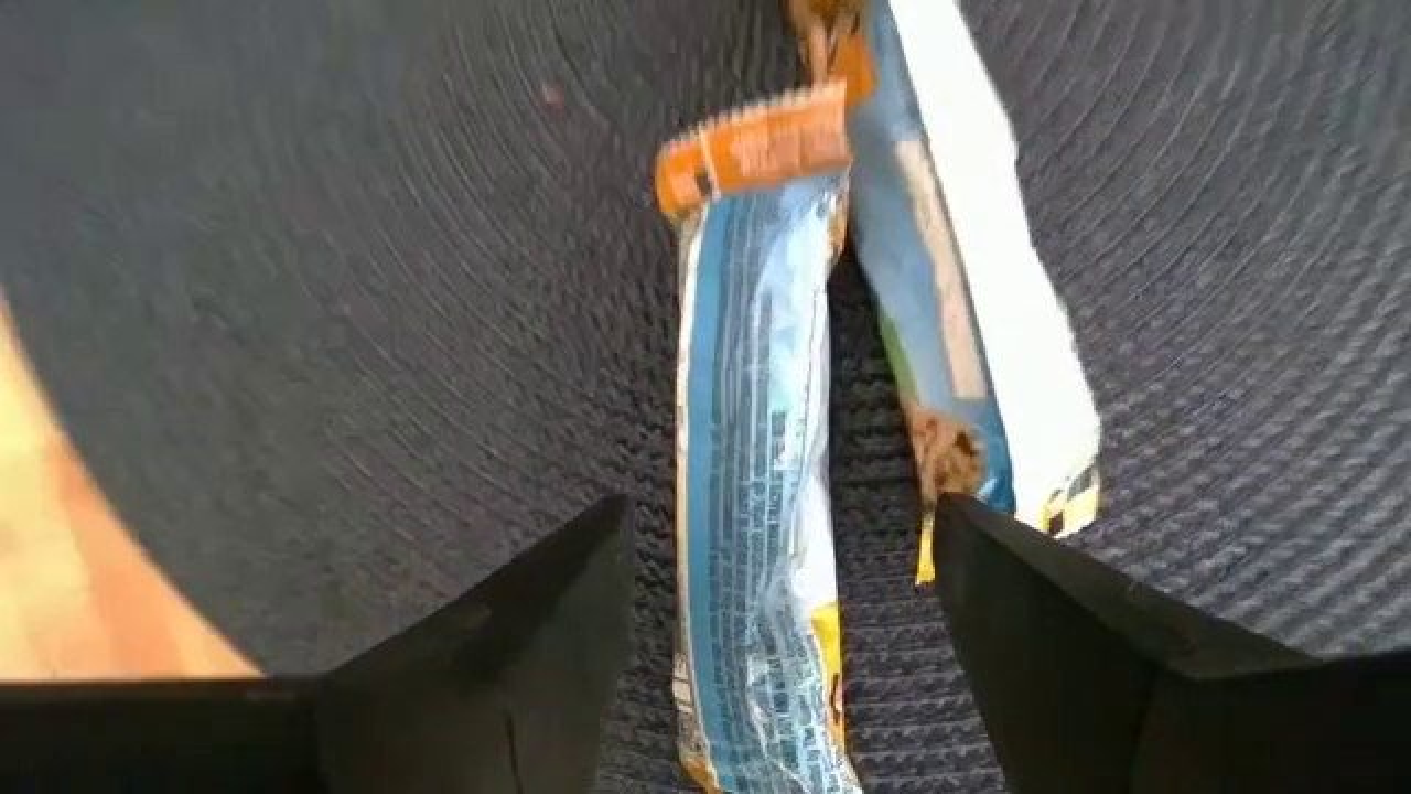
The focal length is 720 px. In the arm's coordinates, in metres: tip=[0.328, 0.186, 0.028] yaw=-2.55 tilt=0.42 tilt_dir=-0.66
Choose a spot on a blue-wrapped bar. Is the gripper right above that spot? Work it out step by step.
Blue-wrapped bar: pixel (759, 442)
Going straight down, the gripper lands at: (783, 514)
Offset right in the picture ≈ -0.004 m
Offset up in the picture ≈ 0.011 m
Picture right, in the arm's axes = (cos(yaw), sin(yaw)) = (cos(-2.55), sin(-2.55)) = (-0.830, -0.558)
Picture up, in the arm's axes = (-sin(yaw), cos(yaw)) = (0.558, -0.830)
Move = offset right * picture right + offset up * picture up = -0.004 * (-0.830, -0.558) + 0.011 * (0.558, -0.830) = (0.009, -0.007) m
Goal = tip + move = (0.328, 0.186) + (0.009, -0.007) = (0.337, 0.179) m
Length of the move = sqrt(0.009^2 + (-0.007)^2) = 0.011 m
Lined up (within 0.02 m)? 0.011 < 0.02, so yes
